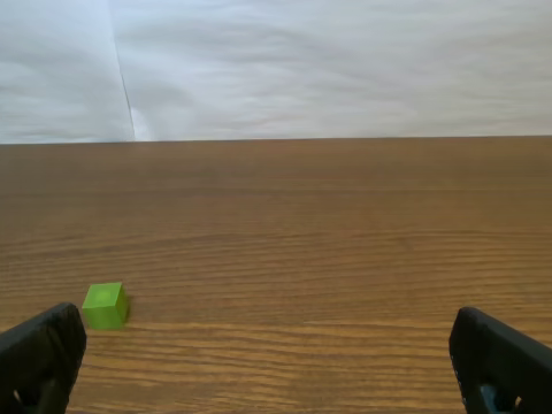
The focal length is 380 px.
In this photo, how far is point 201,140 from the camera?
0.636m

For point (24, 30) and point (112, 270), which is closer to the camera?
point (112, 270)

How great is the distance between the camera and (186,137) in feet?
2.093

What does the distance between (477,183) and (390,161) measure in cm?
11.9

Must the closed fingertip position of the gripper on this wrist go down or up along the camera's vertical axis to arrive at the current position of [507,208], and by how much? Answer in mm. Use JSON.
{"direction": "up", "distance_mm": 29}

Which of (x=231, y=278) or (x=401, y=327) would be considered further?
(x=231, y=278)

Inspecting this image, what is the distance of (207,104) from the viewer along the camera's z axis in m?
0.607

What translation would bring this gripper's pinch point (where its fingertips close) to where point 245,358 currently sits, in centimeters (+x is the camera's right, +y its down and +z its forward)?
(-2.1, 8.3, 18.3)

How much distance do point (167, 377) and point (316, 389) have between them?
0.352 ft

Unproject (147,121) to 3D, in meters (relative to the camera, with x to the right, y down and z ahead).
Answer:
(-0.214, -0.143, 0.622)

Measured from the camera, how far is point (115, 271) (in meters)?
0.366

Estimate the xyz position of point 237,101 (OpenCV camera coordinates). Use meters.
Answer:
(-0.062, -0.169, 0.605)

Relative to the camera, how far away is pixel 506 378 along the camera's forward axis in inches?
3.05

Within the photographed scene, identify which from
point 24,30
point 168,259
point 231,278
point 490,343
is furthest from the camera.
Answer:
point 24,30

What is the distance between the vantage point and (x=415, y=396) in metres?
0.257

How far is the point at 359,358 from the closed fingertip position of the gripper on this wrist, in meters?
0.211

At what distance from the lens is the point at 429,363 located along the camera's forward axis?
10.95 inches

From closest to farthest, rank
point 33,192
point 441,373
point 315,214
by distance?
1. point 441,373
2. point 315,214
3. point 33,192

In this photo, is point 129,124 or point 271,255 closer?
point 271,255

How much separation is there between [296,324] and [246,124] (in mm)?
398

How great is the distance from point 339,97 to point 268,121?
0.394 feet

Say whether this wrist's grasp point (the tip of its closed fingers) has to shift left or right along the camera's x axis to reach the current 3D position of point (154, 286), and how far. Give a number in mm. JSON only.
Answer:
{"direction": "left", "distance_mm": 111}

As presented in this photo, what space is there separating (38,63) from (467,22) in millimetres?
641

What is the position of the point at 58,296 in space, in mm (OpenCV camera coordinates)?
(-201, 82, 338)

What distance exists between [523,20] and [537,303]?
0.425 m

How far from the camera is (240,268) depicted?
368mm

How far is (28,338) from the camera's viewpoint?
0.077 meters
